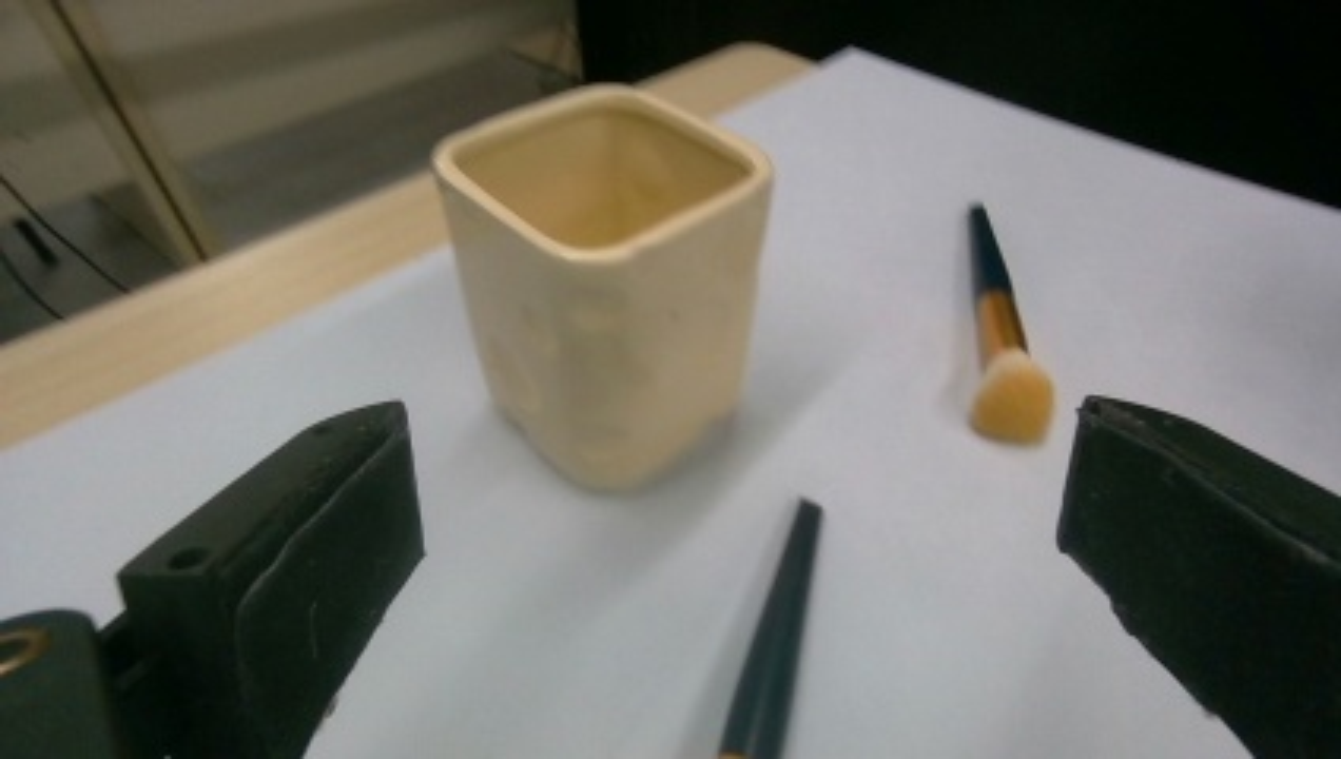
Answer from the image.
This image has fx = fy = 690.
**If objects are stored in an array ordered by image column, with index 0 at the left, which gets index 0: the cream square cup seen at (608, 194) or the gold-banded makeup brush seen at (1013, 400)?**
the cream square cup

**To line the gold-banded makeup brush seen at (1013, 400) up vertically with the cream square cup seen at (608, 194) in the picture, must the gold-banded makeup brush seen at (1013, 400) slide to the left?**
yes

